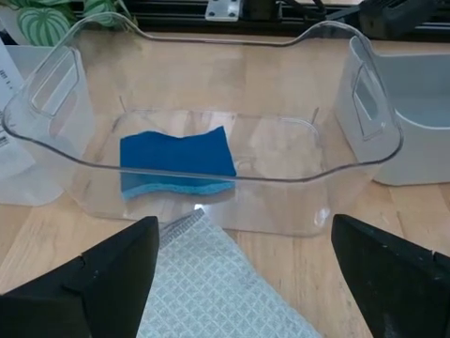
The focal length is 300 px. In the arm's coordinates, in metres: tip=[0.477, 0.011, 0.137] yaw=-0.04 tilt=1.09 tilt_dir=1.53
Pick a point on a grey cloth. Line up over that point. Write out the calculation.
Grey cloth: pixel (213, 285)
Where the gripper would land: (231, 323)
Error right in the picture ≈ -0.012 m
Error up in the picture ≈ 0.024 m
Picture right, in the arm's axes = (cos(yaw), sin(yaw)) = (cos(-0.04), sin(-0.04)) = (0.999, -0.040)
Picture up, in the arm's axes = (-sin(yaw), cos(yaw)) = (0.040, 0.999)
Move = error right × picture right + error up × picture up = -0.012 × (0.999, -0.040) + 0.024 × (0.040, 0.999) = (-0.011, 0.024) m
New position = tip + move = (0.477, 0.011) + (-0.011, 0.024) = (0.466, 0.035) m
Distance to move = √((-0.011)² + 0.024²) = 0.026 m
Lined up before the move (within 0.02 m)? 0.026 ≥ 0.02, so no
